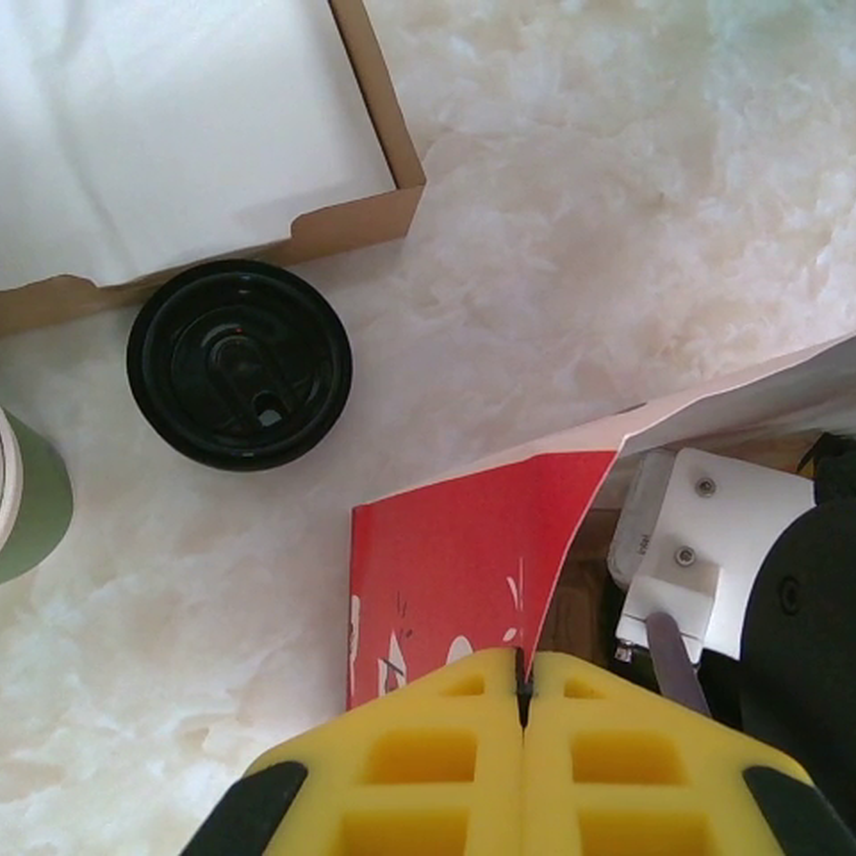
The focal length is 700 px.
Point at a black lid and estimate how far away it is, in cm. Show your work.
Location: (239, 357)
Opposite edges: (163, 287), (317, 441)
Size in the image = √((317 - 163)² + (441 - 287)²) = 218 px
Real size ≈ 8.9 cm
Depth = focal length · real size / size in the image = 700 · 8.9 / 218 = 28.6 cm
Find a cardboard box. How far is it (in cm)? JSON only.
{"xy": [355, 223], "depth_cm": 32.0}
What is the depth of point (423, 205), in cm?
36.8
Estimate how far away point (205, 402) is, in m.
0.302
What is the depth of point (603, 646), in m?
0.321
